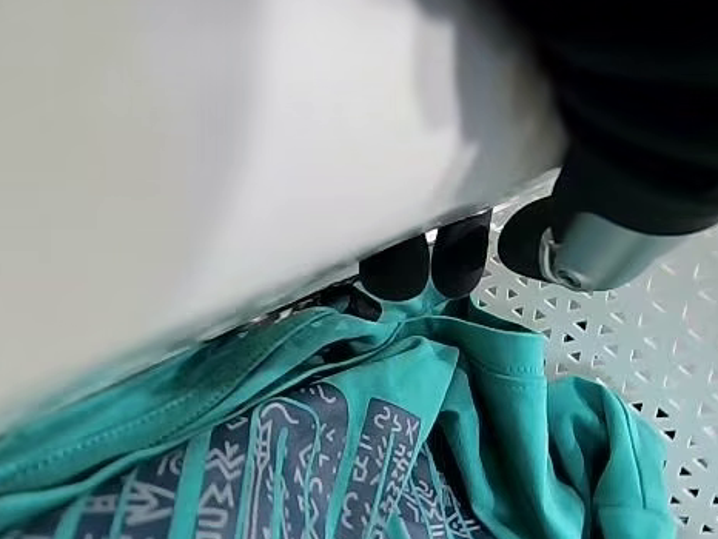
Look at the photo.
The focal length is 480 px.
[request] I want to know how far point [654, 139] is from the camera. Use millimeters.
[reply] Approx. 62 millimeters
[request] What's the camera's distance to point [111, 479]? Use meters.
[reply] Approx. 0.096 meters
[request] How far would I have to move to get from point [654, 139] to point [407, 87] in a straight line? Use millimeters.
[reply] Approx. 34 millimeters
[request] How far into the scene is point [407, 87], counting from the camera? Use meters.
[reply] Approx. 0.059 meters
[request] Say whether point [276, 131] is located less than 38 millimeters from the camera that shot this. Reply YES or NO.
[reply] NO
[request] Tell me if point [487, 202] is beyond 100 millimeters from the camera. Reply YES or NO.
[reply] NO
